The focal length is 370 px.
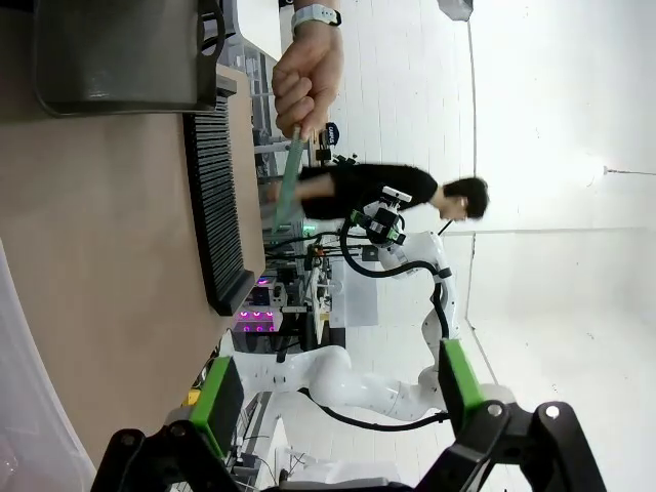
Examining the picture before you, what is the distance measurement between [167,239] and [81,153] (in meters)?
0.23

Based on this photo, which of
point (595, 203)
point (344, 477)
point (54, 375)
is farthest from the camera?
point (595, 203)

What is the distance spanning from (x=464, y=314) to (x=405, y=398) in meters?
4.28

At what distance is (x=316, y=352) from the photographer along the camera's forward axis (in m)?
1.07

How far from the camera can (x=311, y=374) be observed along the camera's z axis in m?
1.01

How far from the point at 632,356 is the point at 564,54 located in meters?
3.92

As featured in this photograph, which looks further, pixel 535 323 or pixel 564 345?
pixel 535 323

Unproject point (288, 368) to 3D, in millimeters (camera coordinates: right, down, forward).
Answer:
(-111, 331, 1010)

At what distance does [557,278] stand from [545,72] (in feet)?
9.11

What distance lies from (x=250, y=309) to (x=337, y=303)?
2.327 feet

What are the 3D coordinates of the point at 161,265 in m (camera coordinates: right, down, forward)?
(-0.264, 0.023, 0.549)

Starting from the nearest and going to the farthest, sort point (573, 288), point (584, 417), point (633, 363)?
point (584, 417) → point (633, 363) → point (573, 288)

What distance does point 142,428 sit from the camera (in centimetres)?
44.9

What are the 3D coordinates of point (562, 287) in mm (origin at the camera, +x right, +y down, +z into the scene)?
(3344, 516, 4558)

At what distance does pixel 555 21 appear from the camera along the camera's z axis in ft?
10.97

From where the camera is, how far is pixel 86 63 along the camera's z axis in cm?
28.5

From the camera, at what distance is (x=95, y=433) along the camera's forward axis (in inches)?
13.75

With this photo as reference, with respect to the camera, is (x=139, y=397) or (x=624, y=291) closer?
(x=139, y=397)

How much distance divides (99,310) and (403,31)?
439.6 cm

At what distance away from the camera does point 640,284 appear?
4348 millimetres

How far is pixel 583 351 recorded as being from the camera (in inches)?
149.53

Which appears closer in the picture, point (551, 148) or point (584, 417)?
point (584, 417)

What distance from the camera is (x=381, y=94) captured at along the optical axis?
4.02m
